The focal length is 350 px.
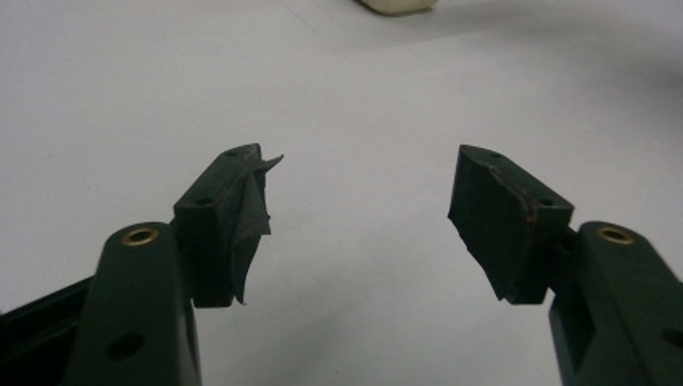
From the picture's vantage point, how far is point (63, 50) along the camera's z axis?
0.230 m

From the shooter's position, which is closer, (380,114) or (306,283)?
(306,283)

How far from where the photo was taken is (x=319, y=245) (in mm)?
154

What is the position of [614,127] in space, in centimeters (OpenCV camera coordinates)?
(19.4, -4.7, 24.7)

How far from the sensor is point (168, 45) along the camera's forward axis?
25.0 cm

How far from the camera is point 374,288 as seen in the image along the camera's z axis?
0.472ft

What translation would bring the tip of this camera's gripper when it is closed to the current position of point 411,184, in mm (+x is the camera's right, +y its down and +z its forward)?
(32, 0, 78)

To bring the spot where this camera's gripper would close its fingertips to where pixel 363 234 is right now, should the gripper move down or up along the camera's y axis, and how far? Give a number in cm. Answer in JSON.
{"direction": "down", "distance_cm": 2.3}

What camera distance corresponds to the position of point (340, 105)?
0.225 metres

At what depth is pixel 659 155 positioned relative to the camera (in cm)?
23.1

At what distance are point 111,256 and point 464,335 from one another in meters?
0.122

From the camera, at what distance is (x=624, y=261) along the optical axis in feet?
0.212

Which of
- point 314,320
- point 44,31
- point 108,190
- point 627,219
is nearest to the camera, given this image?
point 314,320

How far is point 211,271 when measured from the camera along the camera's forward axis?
0.079 metres

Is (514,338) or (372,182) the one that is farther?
(372,182)

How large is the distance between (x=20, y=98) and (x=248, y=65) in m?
0.131

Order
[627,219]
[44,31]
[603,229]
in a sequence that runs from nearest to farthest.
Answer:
1. [603,229]
2. [627,219]
3. [44,31]

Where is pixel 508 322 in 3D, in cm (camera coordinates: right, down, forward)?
(6.7, 5.2, 14.1)

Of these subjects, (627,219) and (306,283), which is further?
(627,219)

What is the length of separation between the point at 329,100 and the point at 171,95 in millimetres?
97

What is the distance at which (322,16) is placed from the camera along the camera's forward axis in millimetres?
311

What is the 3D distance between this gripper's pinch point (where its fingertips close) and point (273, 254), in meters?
0.061

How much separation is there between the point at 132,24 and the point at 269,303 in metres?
0.251

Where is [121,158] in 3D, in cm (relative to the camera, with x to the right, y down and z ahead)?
(-11.0, -1.8, 17.4)

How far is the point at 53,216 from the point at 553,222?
0.603 feet

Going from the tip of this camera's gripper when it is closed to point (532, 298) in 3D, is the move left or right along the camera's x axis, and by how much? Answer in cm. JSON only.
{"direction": "right", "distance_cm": 4.1}

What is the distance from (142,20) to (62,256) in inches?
8.39
